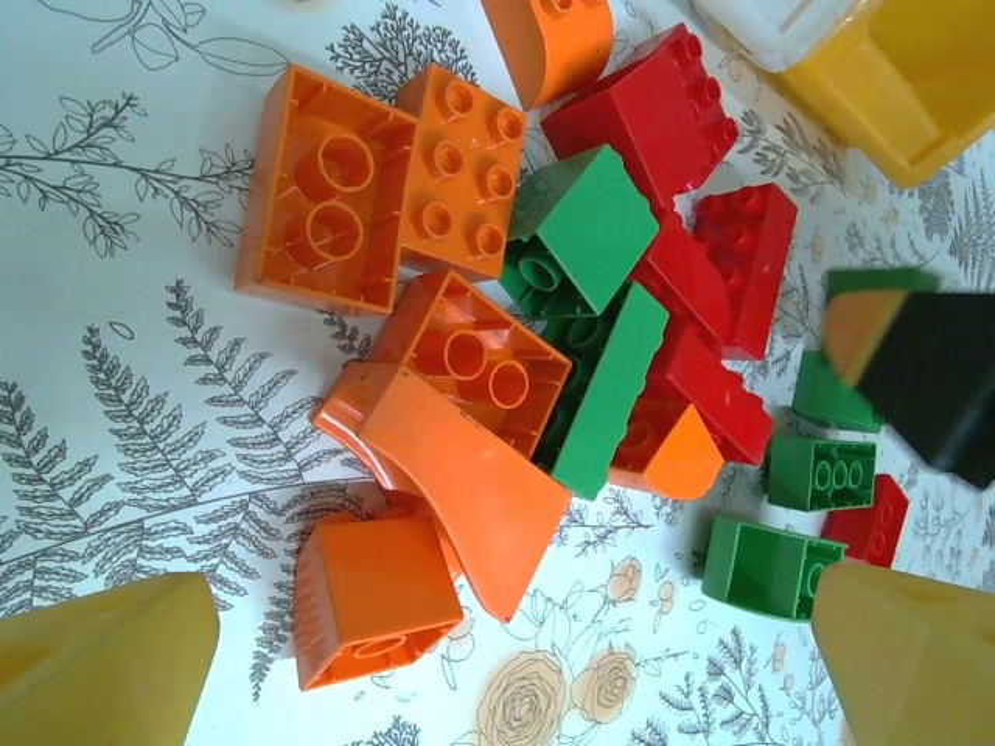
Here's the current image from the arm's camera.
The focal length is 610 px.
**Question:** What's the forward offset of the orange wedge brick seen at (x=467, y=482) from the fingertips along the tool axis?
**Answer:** Approx. 50 mm.

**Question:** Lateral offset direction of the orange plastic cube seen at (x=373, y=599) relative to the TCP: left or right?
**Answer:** Left.

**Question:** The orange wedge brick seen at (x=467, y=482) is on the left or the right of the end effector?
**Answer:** Left.

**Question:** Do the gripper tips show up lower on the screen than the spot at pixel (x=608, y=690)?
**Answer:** No.

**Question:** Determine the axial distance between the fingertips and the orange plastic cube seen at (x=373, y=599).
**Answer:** Approx. 33 mm.

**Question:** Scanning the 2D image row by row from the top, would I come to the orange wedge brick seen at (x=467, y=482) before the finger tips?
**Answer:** Yes.

